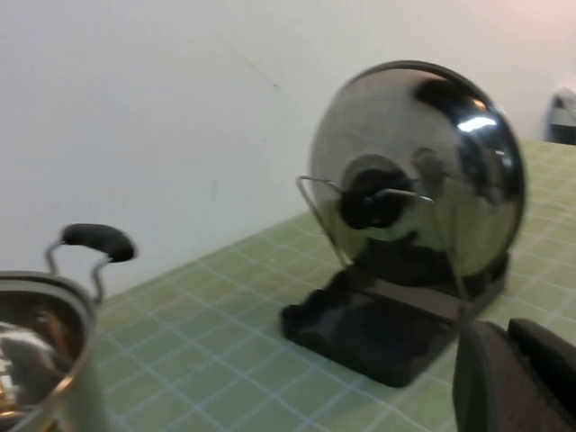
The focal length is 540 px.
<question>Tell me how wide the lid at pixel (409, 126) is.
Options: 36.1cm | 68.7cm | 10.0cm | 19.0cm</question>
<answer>19.0cm</answer>
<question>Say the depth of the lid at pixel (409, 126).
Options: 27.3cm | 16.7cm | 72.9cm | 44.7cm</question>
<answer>44.7cm</answer>
